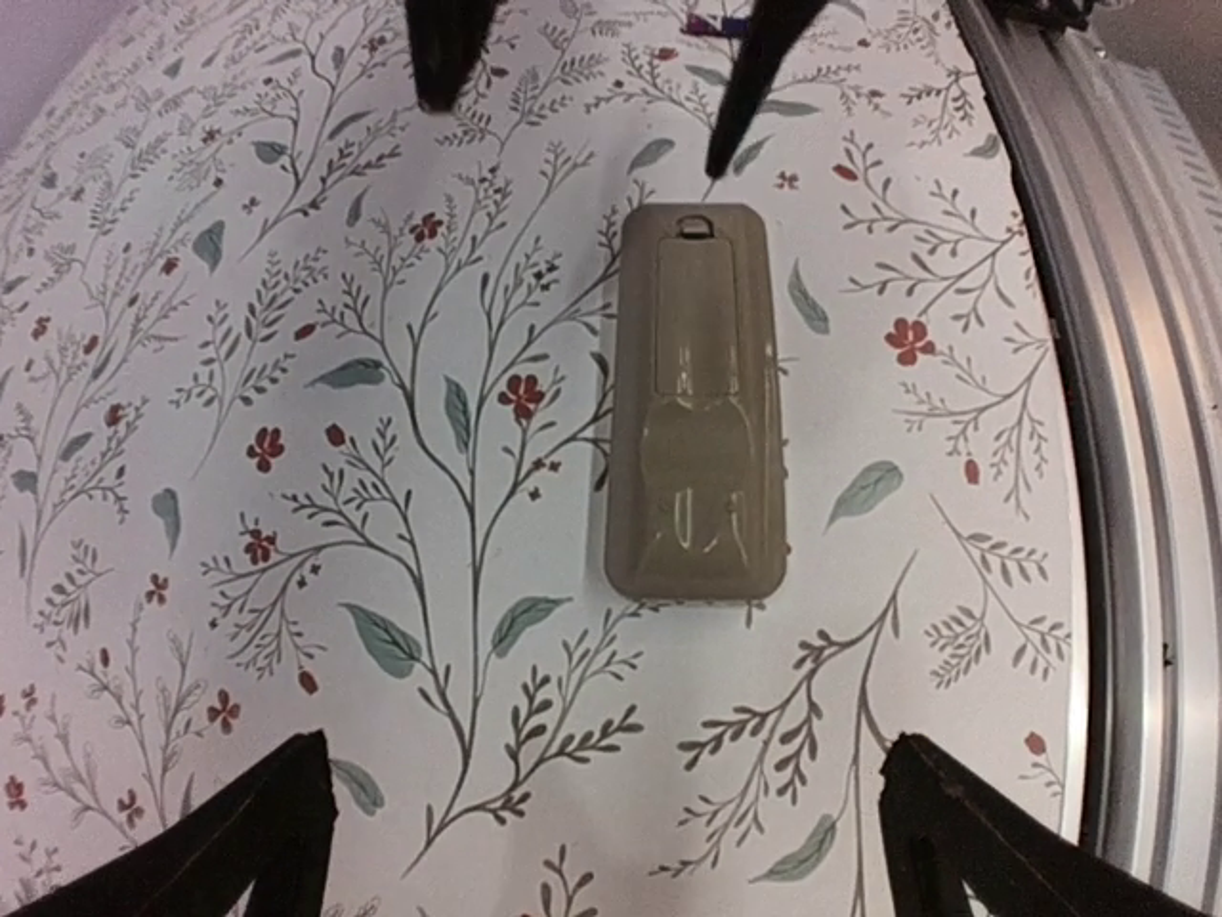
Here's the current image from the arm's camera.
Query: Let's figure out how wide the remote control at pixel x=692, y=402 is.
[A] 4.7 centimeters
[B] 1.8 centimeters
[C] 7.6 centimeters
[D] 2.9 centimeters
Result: [A] 4.7 centimeters
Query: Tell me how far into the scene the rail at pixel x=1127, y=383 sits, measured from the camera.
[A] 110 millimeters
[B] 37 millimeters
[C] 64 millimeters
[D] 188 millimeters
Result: [D] 188 millimeters
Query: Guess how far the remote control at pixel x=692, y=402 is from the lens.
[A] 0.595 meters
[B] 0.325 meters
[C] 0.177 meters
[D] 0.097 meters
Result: [C] 0.177 meters
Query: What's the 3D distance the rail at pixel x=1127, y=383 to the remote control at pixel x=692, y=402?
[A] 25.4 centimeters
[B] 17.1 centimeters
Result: [B] 17.1 centimeters
